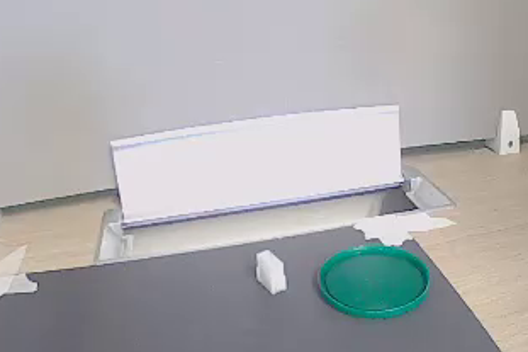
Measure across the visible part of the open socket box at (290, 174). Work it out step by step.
Real size ≈ 31.4 cm
Opposite edges: (119, 199), (402, 158)
Size in pixels = √((402 - 119)² + (199 - 158)²) = 286 px
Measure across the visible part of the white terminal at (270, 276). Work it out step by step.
Real size ≈ 3.4 cm
Opposite edges: (266, 250), (274, 295)
Size in pixels = √((274 - 266)² + (295 - 250)²) = 46 px
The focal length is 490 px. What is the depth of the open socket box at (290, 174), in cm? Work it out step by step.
Depth = focal length · real size / size in pixels = 490 · 31.4 / 286 = 53.8 cm
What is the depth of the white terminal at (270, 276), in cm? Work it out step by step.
Depth = focal length · real size / size in pixels = 490 · 3.4 / 46 = 36.2 cm
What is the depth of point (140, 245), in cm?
52.3
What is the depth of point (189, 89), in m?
0.479
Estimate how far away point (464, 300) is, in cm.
31.6
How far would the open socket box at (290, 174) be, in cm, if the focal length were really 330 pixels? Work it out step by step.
Depth = focal length · real size / size in pixels = 330 · 31.4 / 286 = 36.2 cm
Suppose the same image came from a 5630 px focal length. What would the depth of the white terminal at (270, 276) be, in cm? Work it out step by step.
Depth = focal length · real size / size in pixels = 5630 · 3.4 / 46 = 416.1 cm
